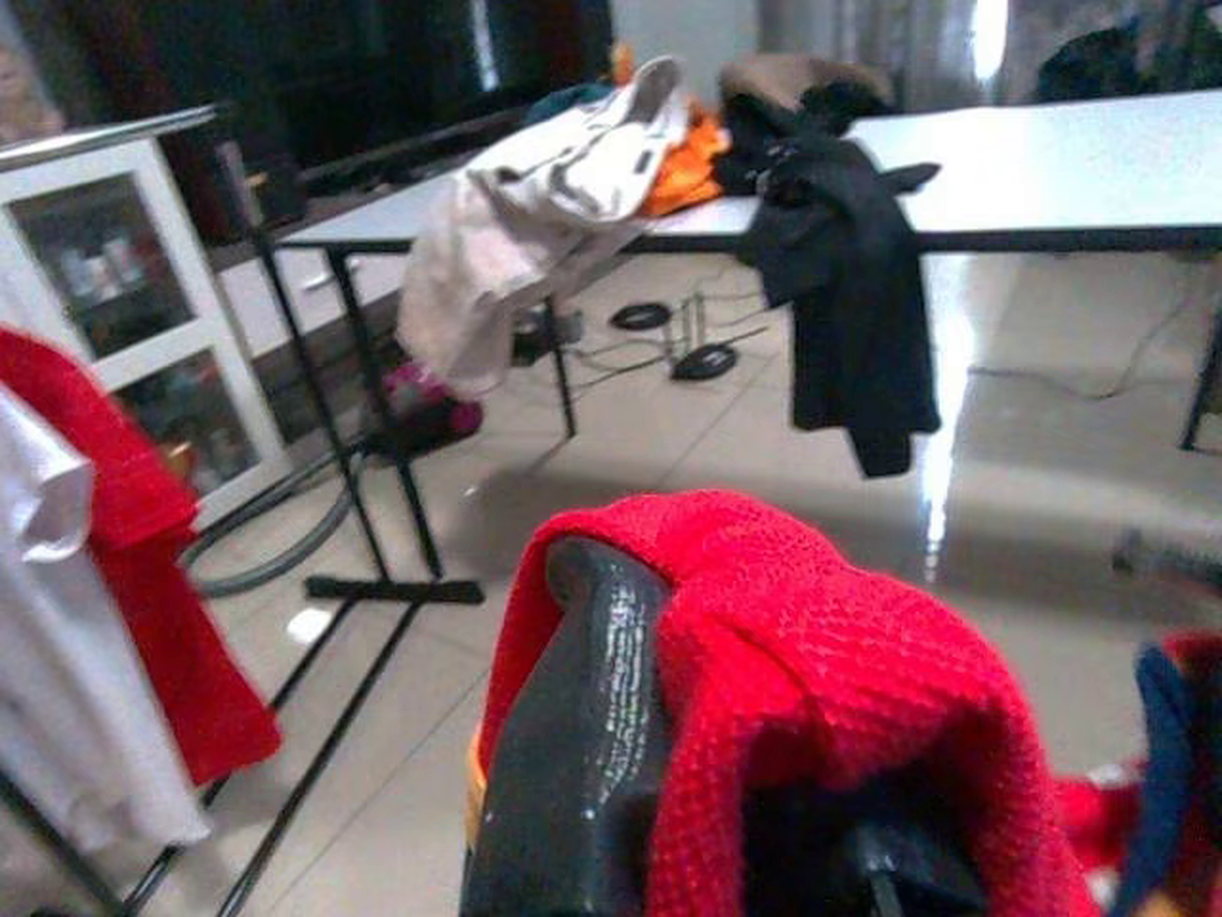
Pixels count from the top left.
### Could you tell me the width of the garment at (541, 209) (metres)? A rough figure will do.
0.19

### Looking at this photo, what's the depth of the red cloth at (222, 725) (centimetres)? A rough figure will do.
94

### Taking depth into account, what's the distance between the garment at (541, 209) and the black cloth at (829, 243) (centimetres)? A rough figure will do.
32

